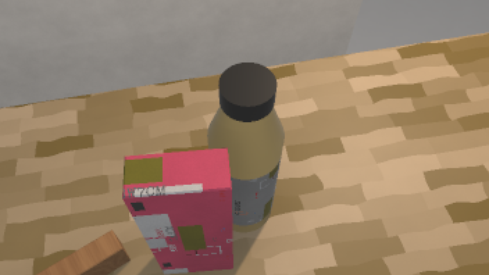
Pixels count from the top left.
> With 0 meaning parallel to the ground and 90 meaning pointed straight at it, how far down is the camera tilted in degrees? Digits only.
56
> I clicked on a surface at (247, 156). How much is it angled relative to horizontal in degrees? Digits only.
71
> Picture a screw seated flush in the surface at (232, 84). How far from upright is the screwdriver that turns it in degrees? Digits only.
0
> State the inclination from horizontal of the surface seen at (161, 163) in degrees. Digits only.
0
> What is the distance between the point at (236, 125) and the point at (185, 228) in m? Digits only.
0.07
